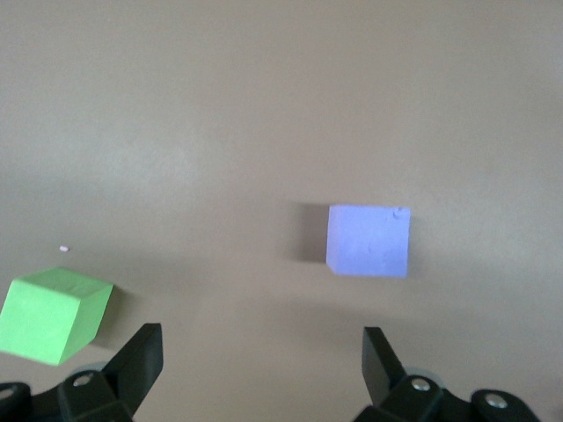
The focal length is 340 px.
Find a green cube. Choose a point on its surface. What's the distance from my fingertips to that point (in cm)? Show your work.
Where the fingertips would meet: at (262, 343), depth: about 16.4 cm
Green cube: at (55, 313), depth: about 28.4 cm
Forward = object depth - fingertip depth = 28.4 - 16.4 = 12.0 cm
Right of the fingertips: about -18.2 cm
Down from the fingertips: about 2.1 cm
Straight-line distance = sqrt(forward^2 + right^2 + down^2) = sqrt(12.0^2 + (-18.2)^2 + 2.1^2) = 21.9 cm
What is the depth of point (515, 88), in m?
0.354
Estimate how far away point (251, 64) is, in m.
0.343
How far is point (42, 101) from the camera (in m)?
0.336
